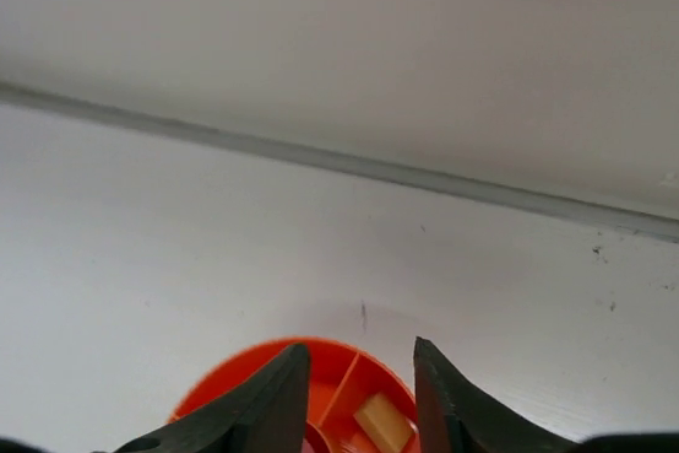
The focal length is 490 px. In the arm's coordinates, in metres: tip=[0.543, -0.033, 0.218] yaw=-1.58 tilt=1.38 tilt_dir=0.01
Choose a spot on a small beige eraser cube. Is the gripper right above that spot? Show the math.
Small beige eraser cube: pixel (385, 426)
Spot straight below the gripper: (401, 434)
Error right in the image ~ -0.008 m
Error up in the image ~ 0.005 m
Image right, in the arm's axes = (cos(yaw), sin(yaw)) = (cos(-1.58), sin(-1.58)) = (-0.009, -1.000)
Image up, in the arm's axes = (-sin(yaw), cos(yaw)) = (1.000, -0.009)
Move = error right * image right + error up * image up = -0.008 * (-0.009, -1.000) + 0.005 * (1.000, -0.009) = (0.005, 0.008) m
Target = tip + move = (0.543, -0.033) + (0.005, 0.008) = (0.548, -0.025) m
Distance to move = sqrt(0.005**2 + 0.008**2) = 0.009 m
Lined up (within 0.02 m)? 0.009 < 0.02, so yes
